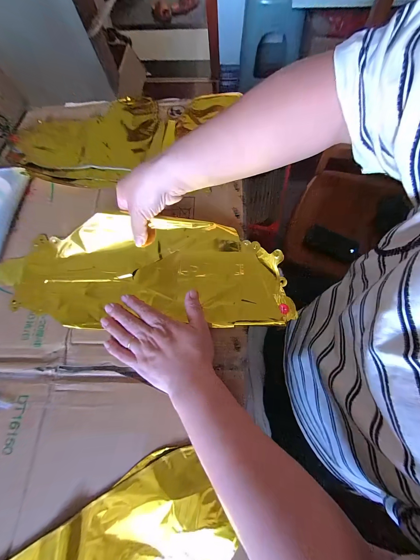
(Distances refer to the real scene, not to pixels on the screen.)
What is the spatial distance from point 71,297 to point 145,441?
0.709 feet

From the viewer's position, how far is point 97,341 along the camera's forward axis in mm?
299

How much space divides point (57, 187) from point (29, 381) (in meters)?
0.30

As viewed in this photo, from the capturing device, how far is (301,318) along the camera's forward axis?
15.82 inches

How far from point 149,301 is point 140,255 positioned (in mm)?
71

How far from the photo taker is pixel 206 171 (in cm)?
25.3

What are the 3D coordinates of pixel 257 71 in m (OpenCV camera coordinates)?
(0.356, -1.476, 1.570)

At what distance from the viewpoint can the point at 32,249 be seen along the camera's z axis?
1.178ft

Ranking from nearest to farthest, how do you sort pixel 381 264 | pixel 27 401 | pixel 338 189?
pixel 381 264
pixel 27 401
pixel 338 189

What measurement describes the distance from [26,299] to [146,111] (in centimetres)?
39.4

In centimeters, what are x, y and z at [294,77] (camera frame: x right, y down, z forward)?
(7.9, -18.4, 19.9)

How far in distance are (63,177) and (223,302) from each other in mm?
361

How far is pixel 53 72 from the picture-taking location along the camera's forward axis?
0.62 metres

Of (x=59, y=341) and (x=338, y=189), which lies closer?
(x=59, y=341)

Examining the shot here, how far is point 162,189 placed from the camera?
0.26 m

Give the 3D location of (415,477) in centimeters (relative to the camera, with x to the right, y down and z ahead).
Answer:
(14.0, 13.5, 13.0)

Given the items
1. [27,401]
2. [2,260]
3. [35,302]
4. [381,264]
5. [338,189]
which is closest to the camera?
[381,264]

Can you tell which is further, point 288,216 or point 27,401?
point 288,216

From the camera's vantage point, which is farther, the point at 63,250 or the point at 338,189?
the point at 338,189

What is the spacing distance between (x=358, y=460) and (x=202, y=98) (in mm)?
623

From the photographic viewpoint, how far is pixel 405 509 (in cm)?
16.5

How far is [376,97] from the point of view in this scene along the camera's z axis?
0.582 ft

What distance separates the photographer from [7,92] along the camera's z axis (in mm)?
434
